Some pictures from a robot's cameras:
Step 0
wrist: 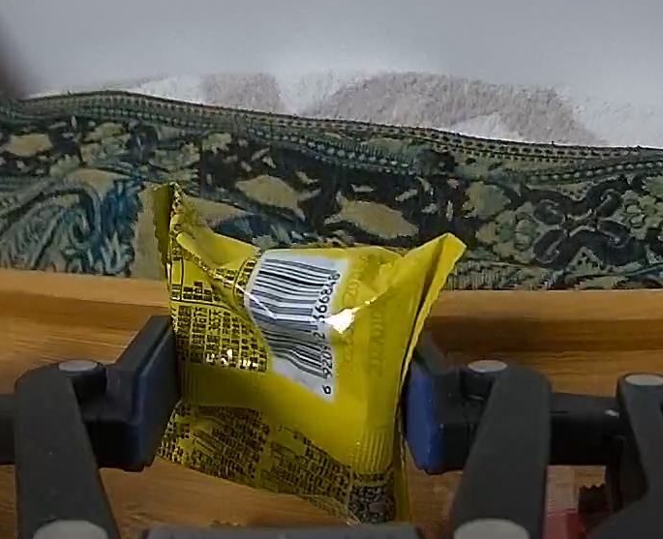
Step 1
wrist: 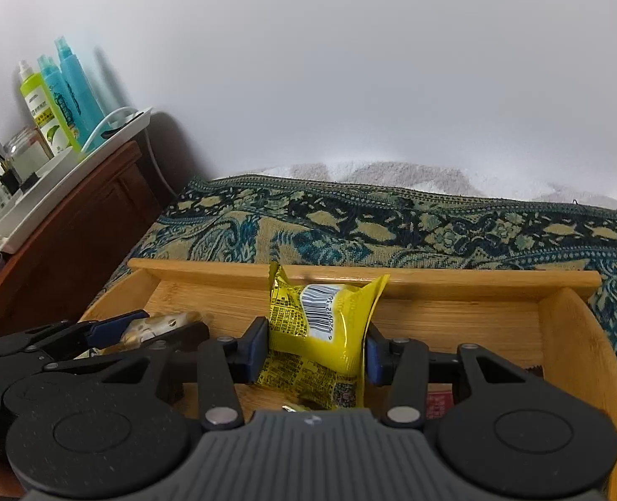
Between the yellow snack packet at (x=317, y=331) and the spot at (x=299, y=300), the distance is 0.6 in.
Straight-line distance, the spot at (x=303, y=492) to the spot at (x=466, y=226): 9.3 in.
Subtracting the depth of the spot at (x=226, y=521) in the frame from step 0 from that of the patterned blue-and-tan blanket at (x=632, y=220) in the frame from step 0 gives 2.9 in.
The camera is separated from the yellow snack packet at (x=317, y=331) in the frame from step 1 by 4.8 in.
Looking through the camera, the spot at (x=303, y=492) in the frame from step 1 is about 1.5 in away.
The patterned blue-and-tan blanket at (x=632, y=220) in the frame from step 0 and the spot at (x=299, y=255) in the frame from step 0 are 7.2 in apart.
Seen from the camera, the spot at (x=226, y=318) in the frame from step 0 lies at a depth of 5.1 in.
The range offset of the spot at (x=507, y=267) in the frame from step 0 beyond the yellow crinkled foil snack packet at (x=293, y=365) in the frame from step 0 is 5.0 in.
